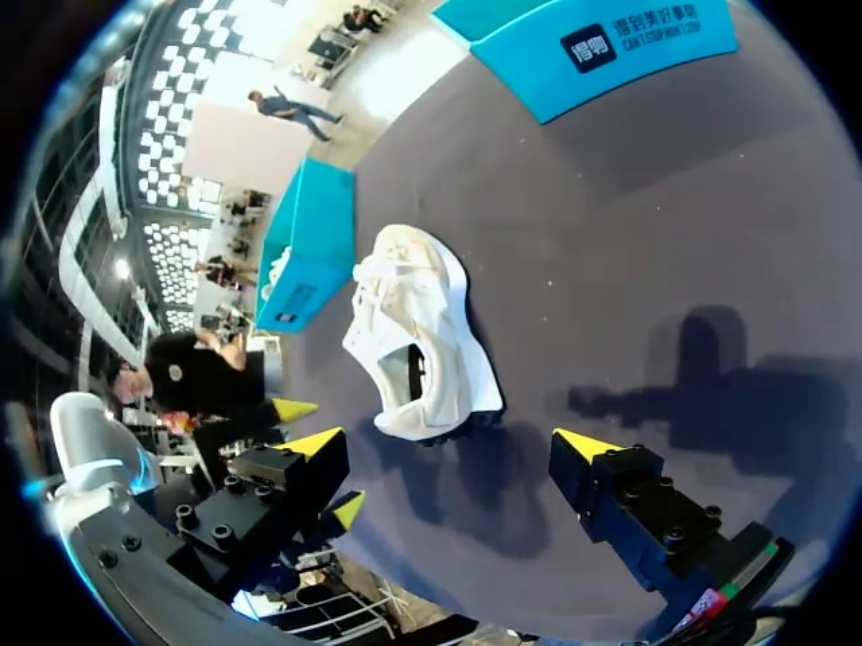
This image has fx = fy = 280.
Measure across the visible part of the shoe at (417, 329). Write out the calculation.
True span: about 13.2 cm
Edges: (348, 349), (465, 316)
Span in the image = sqrt((465 - 348)^2 + (349 - 316)^2) = 122 px
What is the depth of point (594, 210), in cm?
23.0
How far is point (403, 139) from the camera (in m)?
0.47
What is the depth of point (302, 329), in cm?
72.1
